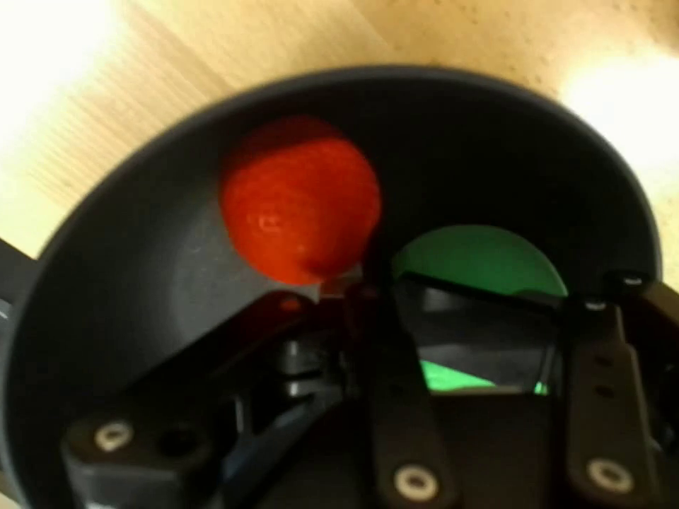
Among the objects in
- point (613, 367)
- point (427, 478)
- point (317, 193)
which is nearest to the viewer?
point (427, 478)

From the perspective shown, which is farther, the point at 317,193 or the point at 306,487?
the point at 317,193

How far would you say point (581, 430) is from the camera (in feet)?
0.265

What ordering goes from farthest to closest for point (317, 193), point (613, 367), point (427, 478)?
point (317, 193) > point (613, 367) > point (427, 478)

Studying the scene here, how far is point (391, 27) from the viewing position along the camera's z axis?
159 millimetres

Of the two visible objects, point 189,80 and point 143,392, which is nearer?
point 143,392

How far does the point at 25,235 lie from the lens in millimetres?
211

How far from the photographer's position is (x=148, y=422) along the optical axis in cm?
8.4

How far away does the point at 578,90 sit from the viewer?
164mm

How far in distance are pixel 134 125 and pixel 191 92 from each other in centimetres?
2.6

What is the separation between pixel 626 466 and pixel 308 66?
0.137m

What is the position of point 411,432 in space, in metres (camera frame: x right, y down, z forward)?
(0.011, 0.027, 0.079)

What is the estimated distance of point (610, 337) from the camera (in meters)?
0.105

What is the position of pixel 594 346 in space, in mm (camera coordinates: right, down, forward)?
(48, 17, 102)

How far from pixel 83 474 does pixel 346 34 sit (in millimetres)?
138

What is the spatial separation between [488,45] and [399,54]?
1.02 inches

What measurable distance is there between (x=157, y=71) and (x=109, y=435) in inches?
5.03

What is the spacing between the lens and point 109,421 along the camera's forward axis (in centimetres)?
8.3

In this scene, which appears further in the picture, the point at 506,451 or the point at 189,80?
the point at 189,80

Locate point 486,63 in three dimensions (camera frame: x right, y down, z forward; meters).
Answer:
(0.044, -0.058, 0.162)

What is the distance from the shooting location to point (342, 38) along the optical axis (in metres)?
0.161

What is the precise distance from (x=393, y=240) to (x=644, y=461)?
0.118 metres

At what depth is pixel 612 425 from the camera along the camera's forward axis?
3.23 inches
